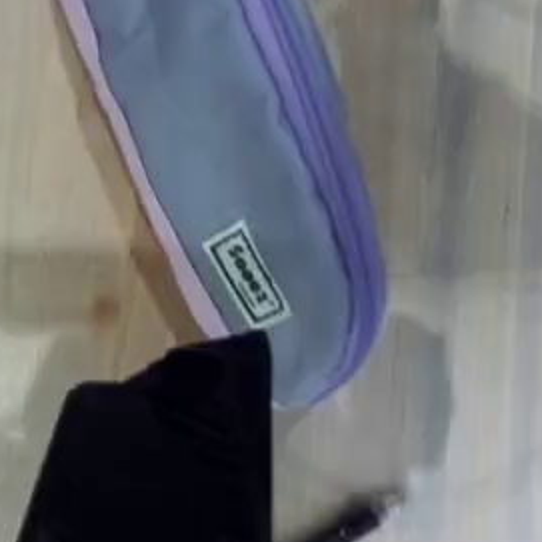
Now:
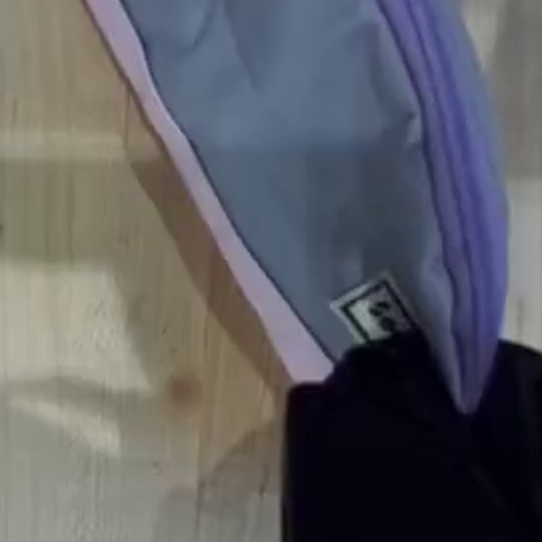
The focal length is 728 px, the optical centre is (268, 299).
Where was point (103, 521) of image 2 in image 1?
[31, 404]
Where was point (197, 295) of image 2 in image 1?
[123, 235]
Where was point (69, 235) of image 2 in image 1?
[27, 179]
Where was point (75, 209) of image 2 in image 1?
[34, 160]
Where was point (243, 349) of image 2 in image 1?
[157, 281]
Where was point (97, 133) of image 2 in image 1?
[57, 105]
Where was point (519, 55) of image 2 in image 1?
[393, 80]
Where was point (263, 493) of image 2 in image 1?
hidden
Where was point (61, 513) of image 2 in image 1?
out of view
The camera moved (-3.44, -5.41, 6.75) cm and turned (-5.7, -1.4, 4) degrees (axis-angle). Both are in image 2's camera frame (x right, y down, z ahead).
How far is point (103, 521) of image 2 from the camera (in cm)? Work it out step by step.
In image 1: (31, 404)
Lens distortion: small
Without the rotation = (31, 404) rotated by (5.7, 1.4, -4) degrees = (58, 346)
Disparity in y = 346 - 521 = -175 px
Pixels from centre = 346 - 299 = 47 px
Depth = (focal length * move down - pixels from centre * move ahead) / disparity = (728 * (-5.41) - 47 * 6.75) / (-175) = (-3938.48 - 317.25) / (-175) = -4255.73 / (-175) = 24.3 cm
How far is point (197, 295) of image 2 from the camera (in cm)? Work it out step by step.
In image 1: (123, 235)
Lens distortion: small
Without the rotation = (123, 235) rotated by (5.7, 1.4, -4) degrees = (133, 171)
Disparity in y = 171 - 295 = -124 px
Pixels from centre = 171 - 299 = -128 px
Depth = (focal length * move down - pixels from centre * move ahead) / disparity = (728 * (-5.41) - (-128) * 6.75) / (-124) = (-3938.48 - (-864)) / (-124) = -3074.48 / (-124) = 24.8 cm
